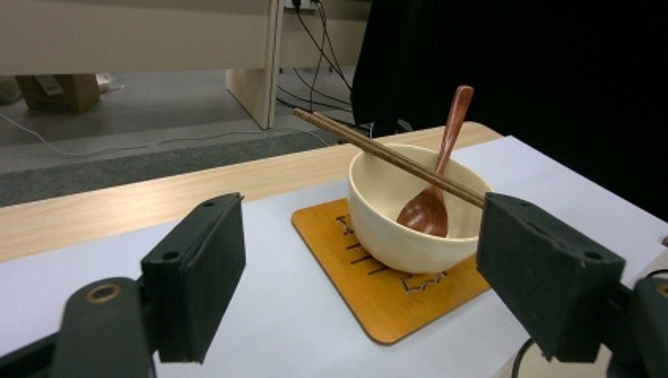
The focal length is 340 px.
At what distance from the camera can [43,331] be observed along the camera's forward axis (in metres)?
0.20

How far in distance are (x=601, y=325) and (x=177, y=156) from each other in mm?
1590

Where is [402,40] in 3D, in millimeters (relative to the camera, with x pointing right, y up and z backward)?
(275, 592, -1350)

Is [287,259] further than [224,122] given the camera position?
No

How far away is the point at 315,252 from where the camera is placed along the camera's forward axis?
27.9 centimetres

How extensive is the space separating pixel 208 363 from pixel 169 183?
21.0cm

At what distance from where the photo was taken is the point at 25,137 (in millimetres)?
1388

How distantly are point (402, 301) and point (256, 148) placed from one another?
1.46 m

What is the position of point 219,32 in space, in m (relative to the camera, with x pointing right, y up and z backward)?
(-0.473, 0.655, -1.416)

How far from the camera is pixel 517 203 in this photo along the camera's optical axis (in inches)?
3.59

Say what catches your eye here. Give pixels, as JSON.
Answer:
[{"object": "bowl", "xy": [394, 213]}]

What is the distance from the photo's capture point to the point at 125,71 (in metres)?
1.33

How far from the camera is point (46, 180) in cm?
121.6

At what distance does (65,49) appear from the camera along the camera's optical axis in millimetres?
1188

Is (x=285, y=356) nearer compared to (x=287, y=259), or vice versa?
(x=285, y=356)

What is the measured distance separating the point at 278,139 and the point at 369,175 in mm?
1483

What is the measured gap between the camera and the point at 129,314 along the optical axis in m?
0.06

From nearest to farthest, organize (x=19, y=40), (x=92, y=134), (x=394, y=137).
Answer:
(x=394, y=137)
(x=19, y=40)
(x=92, y=134)
